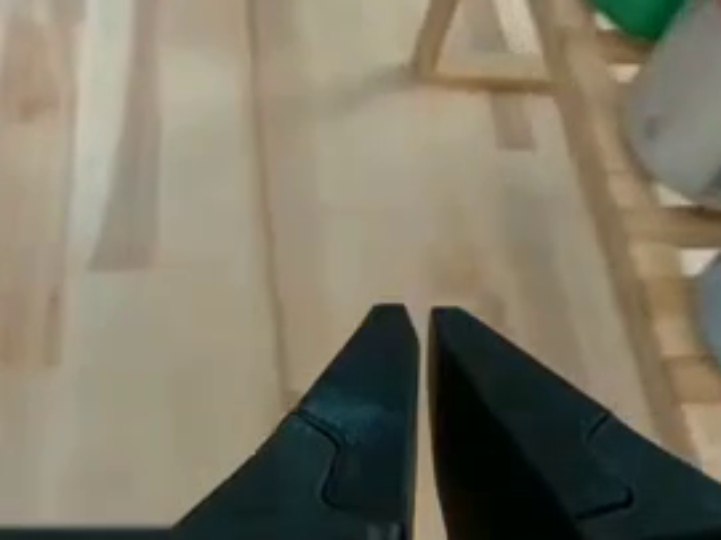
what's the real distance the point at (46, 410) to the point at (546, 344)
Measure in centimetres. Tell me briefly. Around 24.1 cm.
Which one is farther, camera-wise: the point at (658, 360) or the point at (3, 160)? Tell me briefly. That's the point at (3, 160).
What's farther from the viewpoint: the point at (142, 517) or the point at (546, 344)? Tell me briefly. My answer is the point at (546, 344).
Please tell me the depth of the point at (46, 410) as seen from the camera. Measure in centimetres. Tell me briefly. I'd say 38.0 cm.
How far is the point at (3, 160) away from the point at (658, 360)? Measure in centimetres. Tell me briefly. Estimated: 33.3 cm.
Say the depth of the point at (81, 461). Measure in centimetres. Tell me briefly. It's roughly 37.3 cm from the lens.
